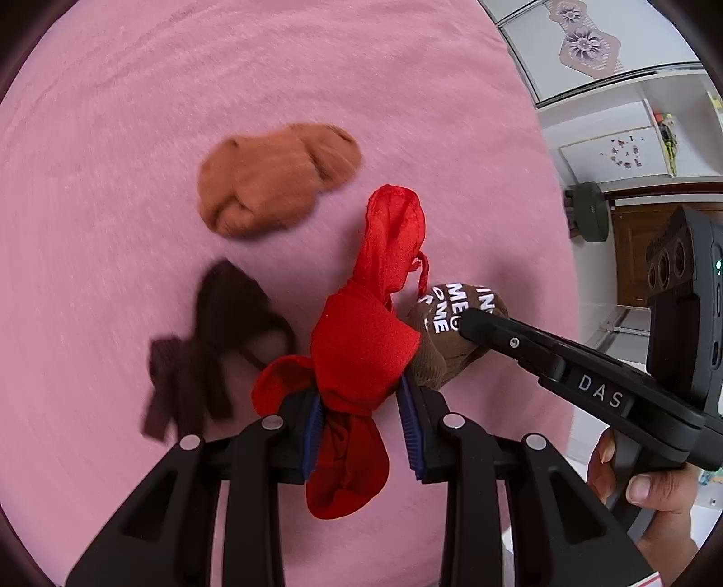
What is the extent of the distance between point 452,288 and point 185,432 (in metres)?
0.156

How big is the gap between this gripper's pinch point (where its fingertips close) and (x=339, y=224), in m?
0.076

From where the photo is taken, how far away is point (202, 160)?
4.18 inches

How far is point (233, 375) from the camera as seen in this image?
121 mm

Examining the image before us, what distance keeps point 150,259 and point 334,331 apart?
0.308 feet

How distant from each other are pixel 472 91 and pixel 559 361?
227mm

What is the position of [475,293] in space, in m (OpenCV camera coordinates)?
(0.057, -0.004, 0.134)

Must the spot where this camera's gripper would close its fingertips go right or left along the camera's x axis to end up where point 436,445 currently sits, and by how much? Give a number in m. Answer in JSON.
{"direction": "right", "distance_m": 0.020}

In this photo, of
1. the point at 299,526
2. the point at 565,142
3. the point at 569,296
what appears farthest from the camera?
the point at 565,142

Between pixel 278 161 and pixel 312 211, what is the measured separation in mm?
43

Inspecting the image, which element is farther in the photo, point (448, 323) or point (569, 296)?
point (569, 296)

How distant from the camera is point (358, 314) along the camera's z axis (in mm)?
100

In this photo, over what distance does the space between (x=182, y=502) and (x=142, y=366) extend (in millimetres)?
90

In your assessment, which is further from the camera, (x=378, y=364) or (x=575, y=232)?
(x=575, y=232)

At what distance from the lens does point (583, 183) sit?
3.613ft

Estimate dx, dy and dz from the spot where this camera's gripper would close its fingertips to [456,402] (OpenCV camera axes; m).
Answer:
(0.065, 0.036, 0.048)

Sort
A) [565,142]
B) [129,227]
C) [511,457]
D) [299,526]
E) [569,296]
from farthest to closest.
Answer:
1. [565,142]
2. [569,296]
3. [299,526]
4. [129,227]
5. [511,457]

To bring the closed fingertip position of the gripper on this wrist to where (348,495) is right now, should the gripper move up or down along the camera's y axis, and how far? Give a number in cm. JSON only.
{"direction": "down", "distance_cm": 4.0}

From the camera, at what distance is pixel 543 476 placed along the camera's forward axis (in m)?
0.047

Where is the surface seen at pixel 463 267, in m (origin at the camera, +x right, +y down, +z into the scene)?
(0.066, -0.023, 0.174)

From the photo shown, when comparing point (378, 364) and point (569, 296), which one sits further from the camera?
point (569, 296)

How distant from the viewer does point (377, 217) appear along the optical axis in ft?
0.321

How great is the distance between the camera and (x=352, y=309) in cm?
10.0

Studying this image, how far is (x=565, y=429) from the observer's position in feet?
0.928

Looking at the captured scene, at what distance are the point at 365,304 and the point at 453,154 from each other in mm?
138

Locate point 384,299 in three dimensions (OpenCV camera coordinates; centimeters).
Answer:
(0.8, -0.1, 10.6)

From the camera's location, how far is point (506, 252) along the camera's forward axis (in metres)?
0.194
